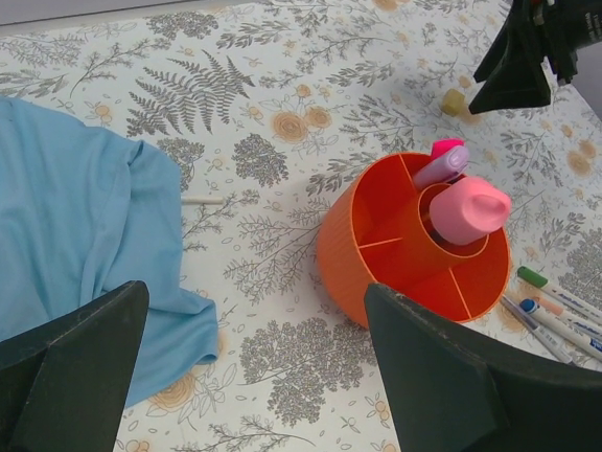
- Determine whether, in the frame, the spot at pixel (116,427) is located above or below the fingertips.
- In the frame, the spot at pixel (116,427) is below the fingertips.
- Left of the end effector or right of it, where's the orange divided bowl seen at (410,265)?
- Right.
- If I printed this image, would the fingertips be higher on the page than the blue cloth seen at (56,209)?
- No.
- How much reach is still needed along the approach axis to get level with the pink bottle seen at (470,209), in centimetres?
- Around 10.8 centimetres to go.
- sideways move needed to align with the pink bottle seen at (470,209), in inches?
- 5.5 inches right.
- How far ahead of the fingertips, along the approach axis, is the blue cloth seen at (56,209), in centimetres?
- Looks like 14.9 centimetres.
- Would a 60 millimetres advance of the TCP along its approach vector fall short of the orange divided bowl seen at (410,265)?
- yes
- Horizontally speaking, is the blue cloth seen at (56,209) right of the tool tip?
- no
